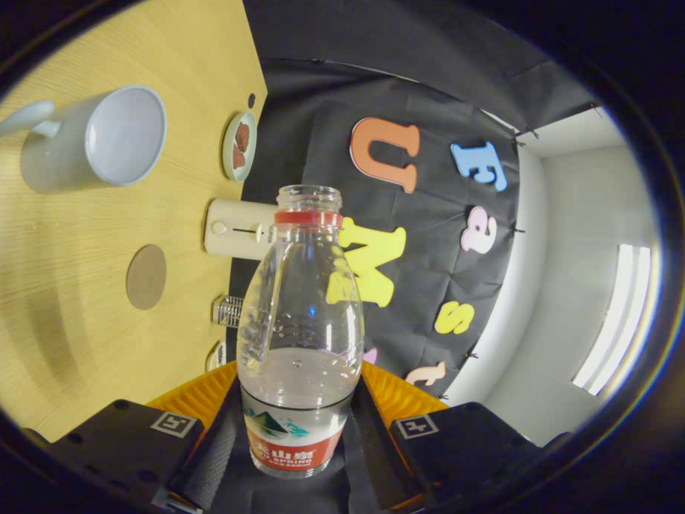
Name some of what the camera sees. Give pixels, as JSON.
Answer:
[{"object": "wooden table", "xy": [60, 348]}]

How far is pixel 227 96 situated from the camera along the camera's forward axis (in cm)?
36.1

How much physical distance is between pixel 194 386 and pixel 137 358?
244 mm

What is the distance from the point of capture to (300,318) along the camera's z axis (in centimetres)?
9.4

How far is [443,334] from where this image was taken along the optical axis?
3.827 feet

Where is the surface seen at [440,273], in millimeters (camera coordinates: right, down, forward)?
(454, 80, 1062)

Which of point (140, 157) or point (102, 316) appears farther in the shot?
point (102, 316)

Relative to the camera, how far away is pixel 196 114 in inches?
10.80

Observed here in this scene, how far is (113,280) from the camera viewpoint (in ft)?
0.570

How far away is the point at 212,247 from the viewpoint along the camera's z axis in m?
0.426

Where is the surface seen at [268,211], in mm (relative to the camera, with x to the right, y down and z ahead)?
(-138, -100, 441)

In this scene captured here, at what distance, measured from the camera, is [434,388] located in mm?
1275

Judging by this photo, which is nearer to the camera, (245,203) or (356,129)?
(245,203)

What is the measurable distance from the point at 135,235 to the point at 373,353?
107.4 cm

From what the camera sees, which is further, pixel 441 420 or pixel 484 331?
pixel 484 331

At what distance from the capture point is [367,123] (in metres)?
0.816

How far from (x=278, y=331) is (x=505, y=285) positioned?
5.249 feet

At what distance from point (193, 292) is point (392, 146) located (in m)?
0.892
